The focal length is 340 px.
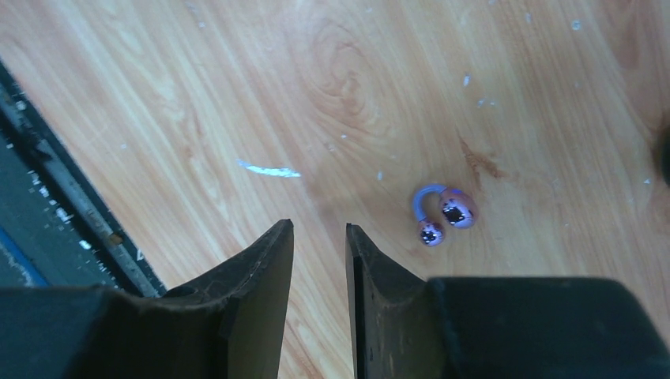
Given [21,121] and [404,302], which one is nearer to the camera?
[404,302]

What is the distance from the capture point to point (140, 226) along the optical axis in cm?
20.6

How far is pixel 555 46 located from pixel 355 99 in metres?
0.078

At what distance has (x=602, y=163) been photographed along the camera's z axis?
0.135 meters

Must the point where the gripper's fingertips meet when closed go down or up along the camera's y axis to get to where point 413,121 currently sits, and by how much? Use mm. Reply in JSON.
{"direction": "up", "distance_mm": 47}

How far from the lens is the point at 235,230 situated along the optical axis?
19.0 cm

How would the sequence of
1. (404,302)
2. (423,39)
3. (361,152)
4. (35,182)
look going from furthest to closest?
(35,182) → (361,152) → (423,39) → (404,302)

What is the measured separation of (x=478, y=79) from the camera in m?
0.135

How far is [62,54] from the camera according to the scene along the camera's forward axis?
0.175 m

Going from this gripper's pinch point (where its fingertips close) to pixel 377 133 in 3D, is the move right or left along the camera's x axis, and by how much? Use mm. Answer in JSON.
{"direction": "right", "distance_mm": 26}

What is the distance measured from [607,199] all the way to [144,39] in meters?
0.220

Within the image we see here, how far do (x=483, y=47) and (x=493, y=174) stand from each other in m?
0.052

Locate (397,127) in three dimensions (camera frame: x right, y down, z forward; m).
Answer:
(0.029, -0.026, 0.149)

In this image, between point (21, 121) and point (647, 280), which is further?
point (21, 121)

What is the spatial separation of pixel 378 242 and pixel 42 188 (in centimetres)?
21.5

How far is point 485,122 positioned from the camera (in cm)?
14.0

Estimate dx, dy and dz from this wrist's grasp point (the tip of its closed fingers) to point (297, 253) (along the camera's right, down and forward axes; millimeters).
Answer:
(-13, 18, 37)

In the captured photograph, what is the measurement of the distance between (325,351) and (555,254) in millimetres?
139

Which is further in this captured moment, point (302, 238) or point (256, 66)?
point (302, 238)

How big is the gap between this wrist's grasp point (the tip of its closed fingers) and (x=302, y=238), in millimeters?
36

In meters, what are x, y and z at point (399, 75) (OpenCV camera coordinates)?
(0.028, -0.047, 0.142)

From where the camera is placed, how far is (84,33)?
0.551 feet

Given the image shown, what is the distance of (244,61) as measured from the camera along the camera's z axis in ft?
0.507

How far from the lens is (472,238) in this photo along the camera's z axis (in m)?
0.160

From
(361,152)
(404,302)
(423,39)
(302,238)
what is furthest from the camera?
(302,238)

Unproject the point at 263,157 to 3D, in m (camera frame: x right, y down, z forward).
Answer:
(-0.034, -0.015, 0.170)

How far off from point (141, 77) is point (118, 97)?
0.064 feet
